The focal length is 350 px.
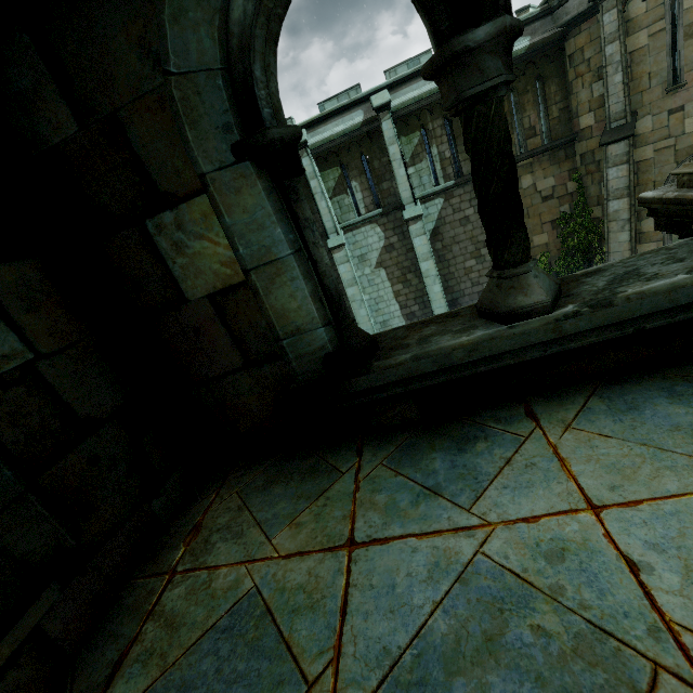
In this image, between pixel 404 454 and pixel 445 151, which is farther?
pixel 445 151

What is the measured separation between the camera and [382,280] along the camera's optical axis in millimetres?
17125

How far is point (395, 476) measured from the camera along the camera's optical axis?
1.60m

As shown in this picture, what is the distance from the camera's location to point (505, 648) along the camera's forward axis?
0.92 m

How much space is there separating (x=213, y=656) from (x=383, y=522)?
72cm

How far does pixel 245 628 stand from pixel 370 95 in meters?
17.3

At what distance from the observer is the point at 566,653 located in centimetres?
87

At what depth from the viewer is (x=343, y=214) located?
16391 mm

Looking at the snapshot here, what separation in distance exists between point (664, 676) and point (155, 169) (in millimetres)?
2321

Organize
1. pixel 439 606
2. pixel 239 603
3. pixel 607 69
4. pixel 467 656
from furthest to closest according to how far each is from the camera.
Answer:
pixel 607 69, pixel 239 603, pixel 439 606, pixel 467 656

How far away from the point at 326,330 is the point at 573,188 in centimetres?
1758

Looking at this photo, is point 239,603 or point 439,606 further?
point 239,603

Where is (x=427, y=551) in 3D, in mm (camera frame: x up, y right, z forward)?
(-729, 286, 1230)

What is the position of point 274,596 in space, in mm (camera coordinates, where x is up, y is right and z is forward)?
(-928, -268, 1288)

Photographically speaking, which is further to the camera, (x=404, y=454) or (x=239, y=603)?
(x=404, y=454)

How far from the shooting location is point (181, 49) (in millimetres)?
1352

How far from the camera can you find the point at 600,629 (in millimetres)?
883

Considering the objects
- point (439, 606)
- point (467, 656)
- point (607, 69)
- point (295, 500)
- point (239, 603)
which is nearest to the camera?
point (467, 656)

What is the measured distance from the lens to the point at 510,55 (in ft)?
4.45

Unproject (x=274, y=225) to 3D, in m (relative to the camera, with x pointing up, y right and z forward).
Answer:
(0.55, -0.33, 1.58)

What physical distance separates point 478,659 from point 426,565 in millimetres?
292

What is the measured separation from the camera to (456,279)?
1661 centimetres

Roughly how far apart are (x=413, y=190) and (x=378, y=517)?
16052mm
